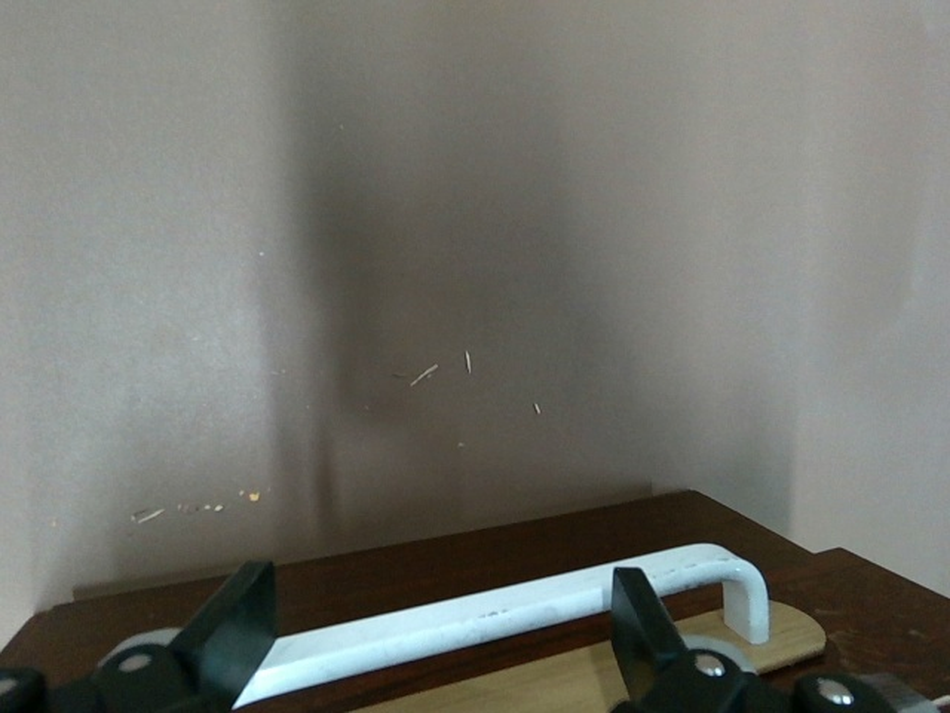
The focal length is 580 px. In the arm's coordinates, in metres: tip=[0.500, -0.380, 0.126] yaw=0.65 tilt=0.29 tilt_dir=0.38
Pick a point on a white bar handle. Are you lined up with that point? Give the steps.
White bar handle: pixel (315, 657)
Going straight down, the gripper lands at: (385, 444)
Error right in the image ≈ -0.036 m
Error up in the image ≈ -0.008 m
Image right, in the arm's axes = (cos(yaw), sin(yaw)) = (cos(0.65), sin(0.65)) = (0.796, 0.605)
Image up, in the arm's axes = (-sin(yaw), cos(yaw)) = (-0.605, 0.796)
Move = error right × image right + error up × image up = -0.036 × (0.796, 0.605) + (-0.008) × (-0.605, 0.796) = (-0.024, -0.028) m
Target = tip + move = (0.500, -0.380) + (-0.024, -0.028) = (0.476, -0.408) m
Distance to move = √((-0.024)² + (-0.028)²) = 0.037 m
Lined up (within 0.02 m)? 0.037 ≥ 0.02, so no
